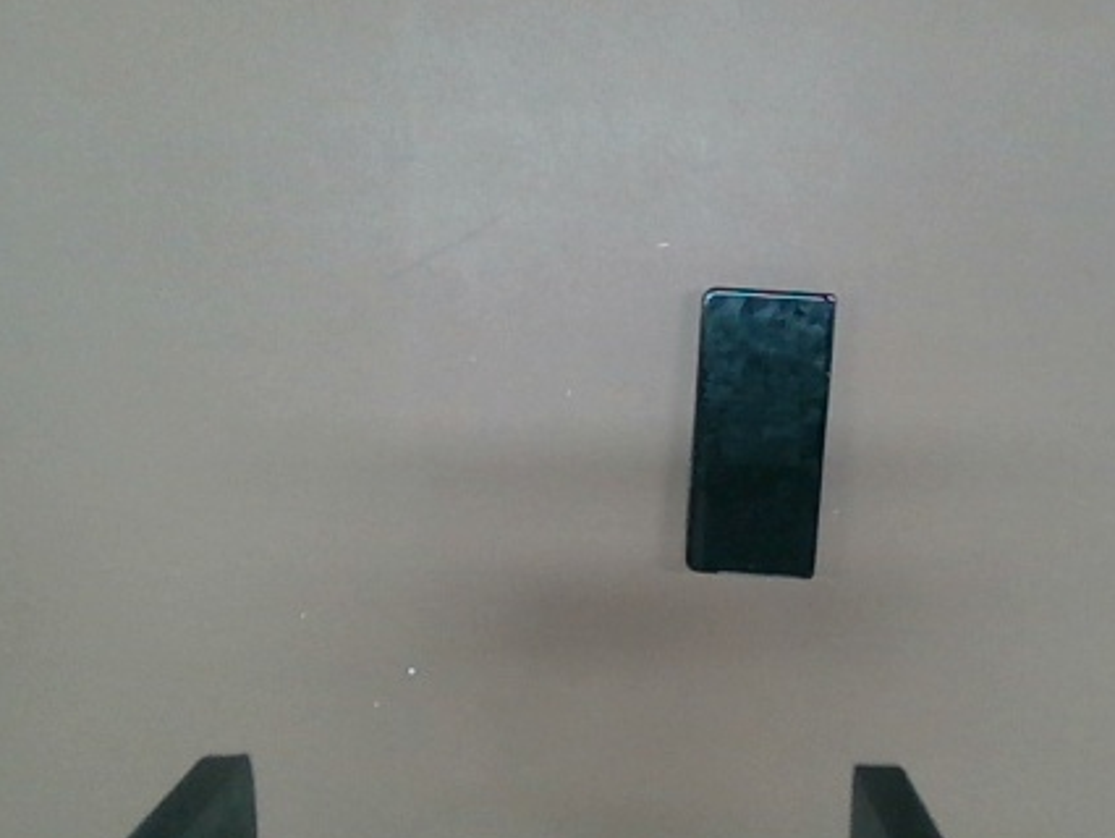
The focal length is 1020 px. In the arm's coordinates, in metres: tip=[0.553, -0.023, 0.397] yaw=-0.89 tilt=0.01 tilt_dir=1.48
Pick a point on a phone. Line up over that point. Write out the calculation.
Phone: at (765, 341)
Where the gripper would land: (607, 445)
Offset right in the image ≈ 0.086 m
Offset up in the image ≈ 0.057 m
Image right, in the arm's axes = (cos(yaw), sin(yaw)) = (cos(-0.89), sin(-0.89)) = (0.629, -0.777)
Image up, in the arm's axes = (-sin(yaw), cos(yaw)) = (0.777, 0.629)
Move = offset right × image right + offset up × image up = 0.086 × (0.629, -0.777) + 0.057 × (0.777, 0.629) = (0.098, -0.031) m
Target = tip + move = (0.553, -0.023) + (0.098, -0.031) = (0.651, -0.054) m
Length of the move = √(0.098² + (-0.031)²) = 0.103 m
Lined up already (within 0.02 m)? 0.103 ≥ 0.02, so no
